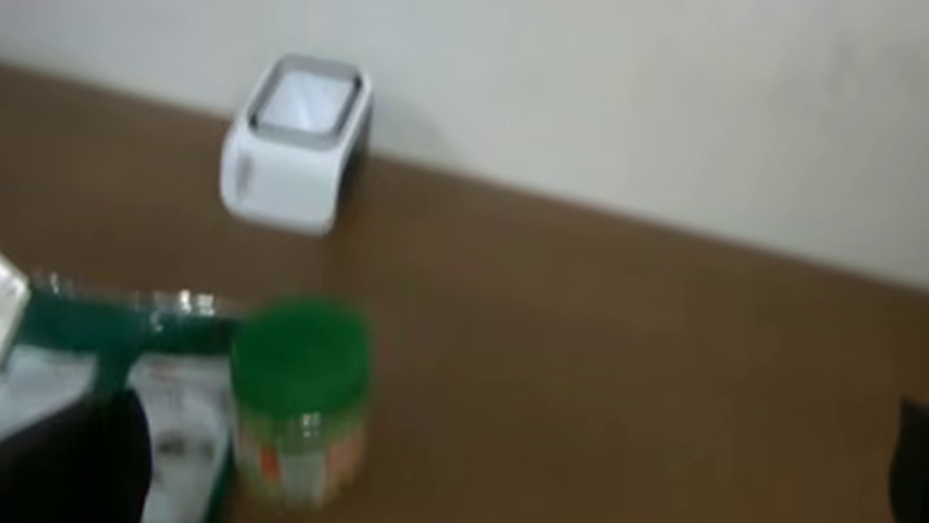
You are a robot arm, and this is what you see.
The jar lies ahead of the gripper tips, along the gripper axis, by 21 cm.
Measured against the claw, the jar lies left.
